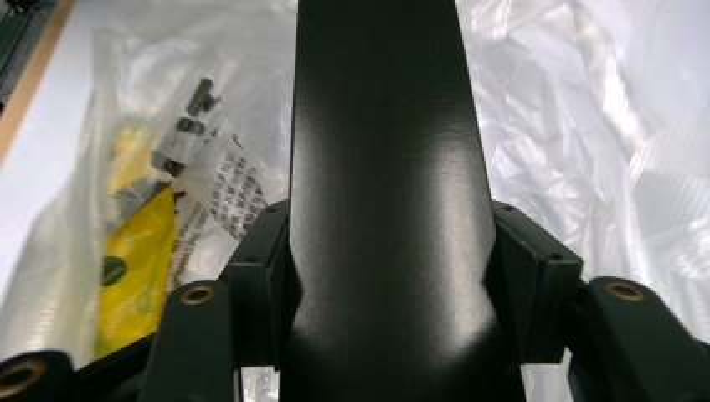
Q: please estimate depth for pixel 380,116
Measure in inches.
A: 3.2 in or so.
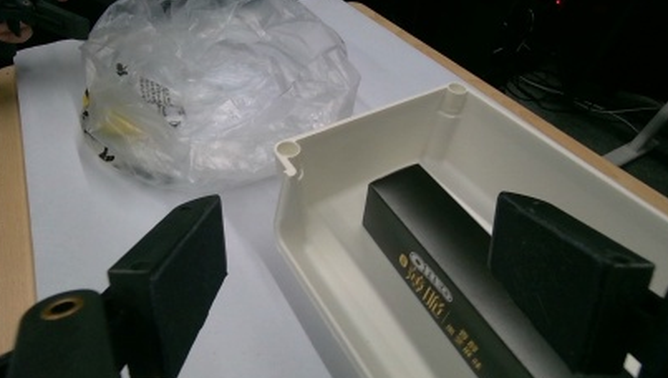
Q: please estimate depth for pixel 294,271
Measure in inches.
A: 10.1 in or so.
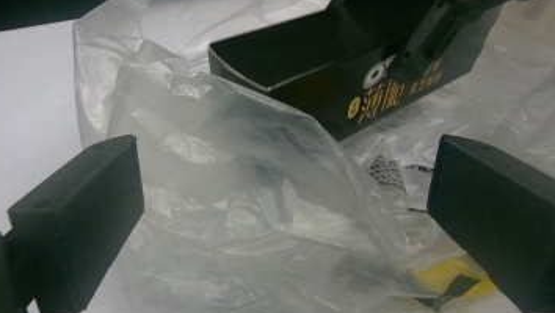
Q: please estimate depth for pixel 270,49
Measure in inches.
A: 6.3 in or so.
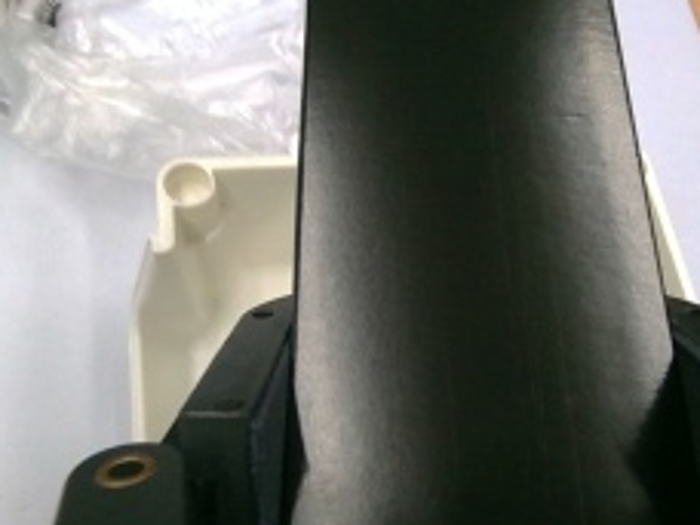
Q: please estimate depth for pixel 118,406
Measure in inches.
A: 11.1 in or so.
